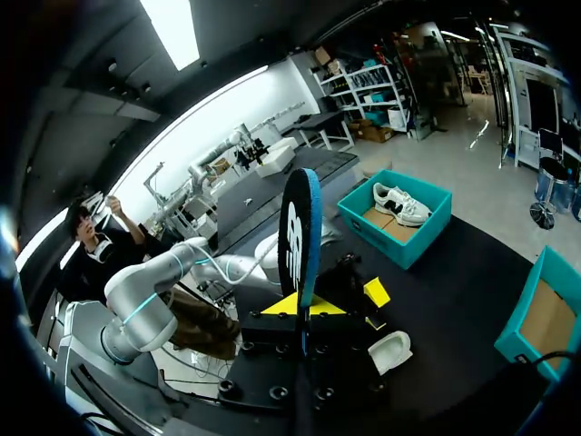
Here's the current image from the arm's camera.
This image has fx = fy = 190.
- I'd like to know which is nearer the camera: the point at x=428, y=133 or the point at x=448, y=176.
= point at x=448, y=176
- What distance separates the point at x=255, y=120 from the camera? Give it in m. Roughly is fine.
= 4.0
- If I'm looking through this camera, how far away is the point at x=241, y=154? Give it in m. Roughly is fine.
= 3.3
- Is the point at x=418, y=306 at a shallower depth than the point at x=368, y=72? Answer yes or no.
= yes
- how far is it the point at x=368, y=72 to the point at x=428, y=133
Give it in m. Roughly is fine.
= 1.6
